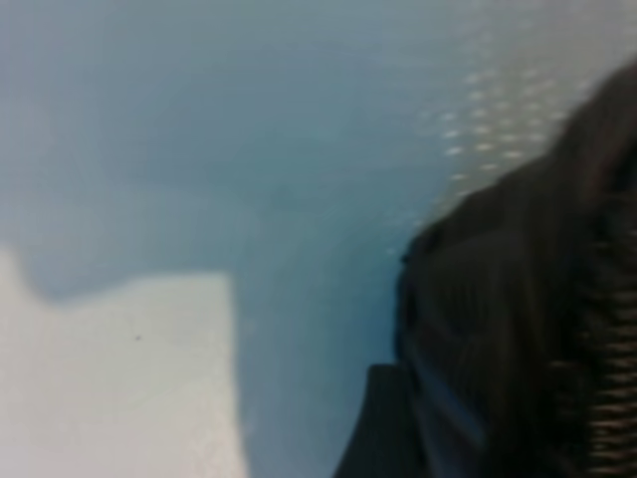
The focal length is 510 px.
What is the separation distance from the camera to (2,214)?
0.347 ft

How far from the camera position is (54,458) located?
4.68 inches

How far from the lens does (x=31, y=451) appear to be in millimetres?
117
